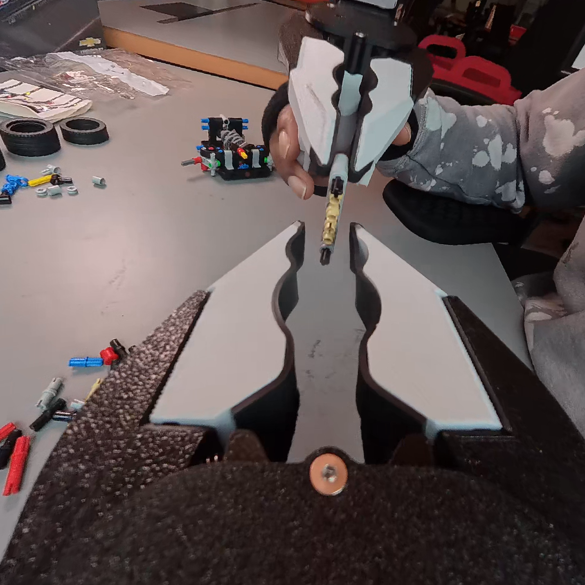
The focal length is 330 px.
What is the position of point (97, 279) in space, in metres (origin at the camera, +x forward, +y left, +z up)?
(0.255, 0.136, 0.012)

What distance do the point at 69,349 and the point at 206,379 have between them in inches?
7.13

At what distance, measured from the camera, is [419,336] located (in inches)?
3.15

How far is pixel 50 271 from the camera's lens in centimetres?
25.5

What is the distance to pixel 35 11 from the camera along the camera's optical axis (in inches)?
18.62

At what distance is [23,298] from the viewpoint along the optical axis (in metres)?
0.238

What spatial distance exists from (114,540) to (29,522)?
0.69 inches

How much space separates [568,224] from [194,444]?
195.3cm

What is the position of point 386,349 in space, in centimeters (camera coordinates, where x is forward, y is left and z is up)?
(7.8, -2.3, -1.3)

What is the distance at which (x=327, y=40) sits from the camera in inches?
7.25

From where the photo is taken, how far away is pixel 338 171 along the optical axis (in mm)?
129

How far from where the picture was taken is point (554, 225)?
4.602 feet

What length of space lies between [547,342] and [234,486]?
0.263m

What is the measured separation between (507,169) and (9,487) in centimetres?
45.7

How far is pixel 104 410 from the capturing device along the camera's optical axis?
0.235 feet

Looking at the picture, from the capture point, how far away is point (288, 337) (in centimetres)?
8.3

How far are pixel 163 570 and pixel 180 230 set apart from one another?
11.15 inches

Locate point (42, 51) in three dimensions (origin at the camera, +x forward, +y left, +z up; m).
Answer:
(0.504, 0.366, 0.363)
